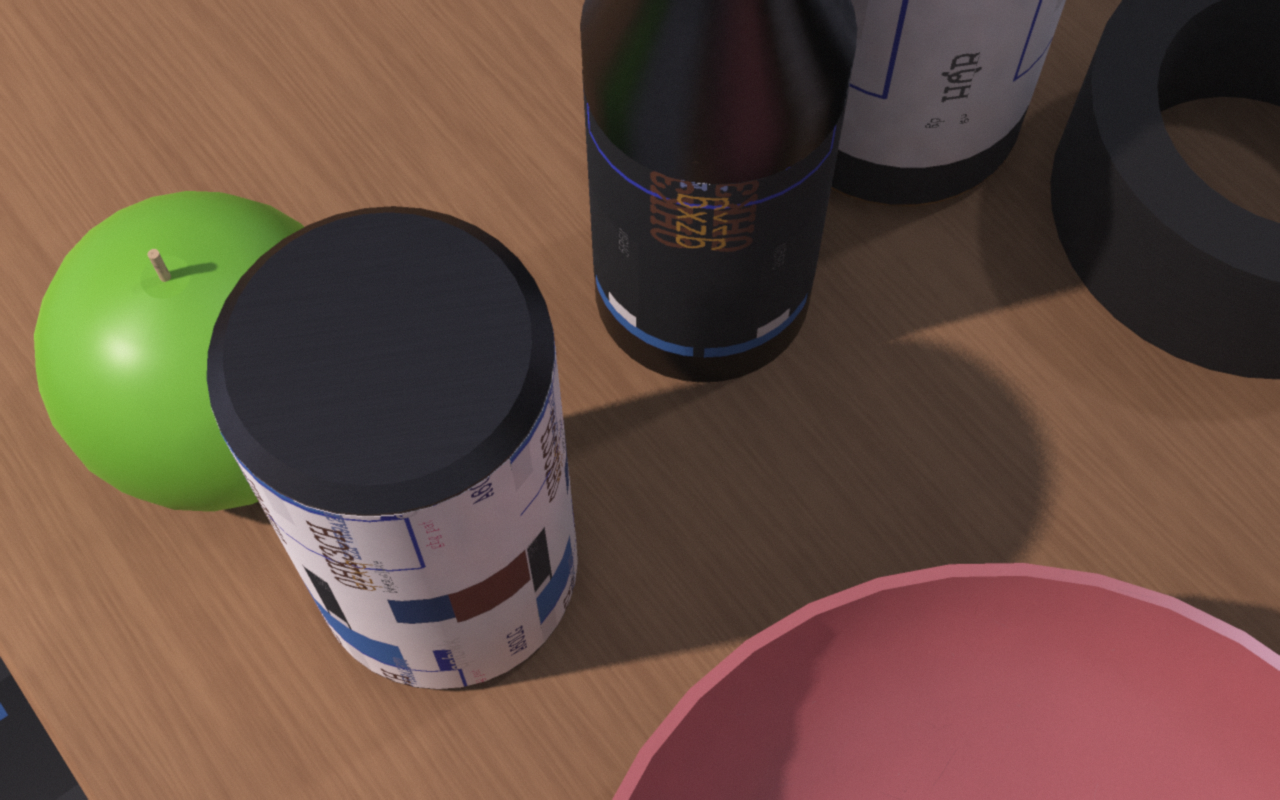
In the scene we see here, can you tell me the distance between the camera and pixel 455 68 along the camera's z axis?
0.485 meters

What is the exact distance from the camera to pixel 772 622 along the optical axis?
1.345 feet

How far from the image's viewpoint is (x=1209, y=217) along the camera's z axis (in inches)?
15.96

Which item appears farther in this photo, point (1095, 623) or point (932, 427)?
point (932, 427)

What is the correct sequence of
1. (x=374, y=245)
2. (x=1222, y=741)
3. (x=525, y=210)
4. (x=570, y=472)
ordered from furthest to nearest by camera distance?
(x=525, y=210)
(x=570, y=472)
(x=1222, y=741)
(x=374, y=245)

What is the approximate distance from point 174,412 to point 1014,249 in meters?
0.232

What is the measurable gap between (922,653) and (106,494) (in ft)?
0.698

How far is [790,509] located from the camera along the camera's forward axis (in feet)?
1.389

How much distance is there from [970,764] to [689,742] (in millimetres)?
73

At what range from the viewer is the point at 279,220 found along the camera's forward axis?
1.286ft

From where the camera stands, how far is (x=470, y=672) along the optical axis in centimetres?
38.9

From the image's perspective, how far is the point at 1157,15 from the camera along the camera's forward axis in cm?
43.3

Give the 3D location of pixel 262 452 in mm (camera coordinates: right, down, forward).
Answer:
(-69, 10, 298)

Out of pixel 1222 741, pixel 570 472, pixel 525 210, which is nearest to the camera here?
pixel 1222 741

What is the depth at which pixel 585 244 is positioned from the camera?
0.459m

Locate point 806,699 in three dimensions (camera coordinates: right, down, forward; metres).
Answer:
(0.038, 0.068, 0.374)

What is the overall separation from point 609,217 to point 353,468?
11.7cm

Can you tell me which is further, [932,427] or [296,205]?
[296,205]

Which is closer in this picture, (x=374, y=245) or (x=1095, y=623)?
(x=374, y=245)

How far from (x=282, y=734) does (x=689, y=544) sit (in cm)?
11.1

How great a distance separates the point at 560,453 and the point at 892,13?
0.450 feet

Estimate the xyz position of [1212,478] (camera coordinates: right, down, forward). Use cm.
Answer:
(14.9, 2.1, 42.7)

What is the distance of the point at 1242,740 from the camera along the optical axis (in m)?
0.368
